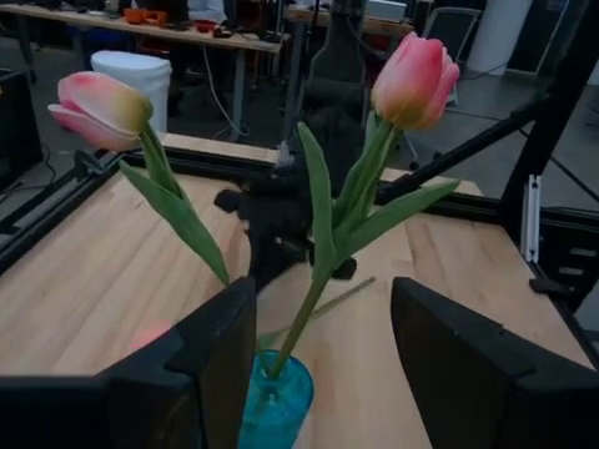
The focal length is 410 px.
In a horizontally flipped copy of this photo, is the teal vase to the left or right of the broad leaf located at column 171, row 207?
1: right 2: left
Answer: 2: left
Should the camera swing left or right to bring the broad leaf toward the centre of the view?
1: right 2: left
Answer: 2: left
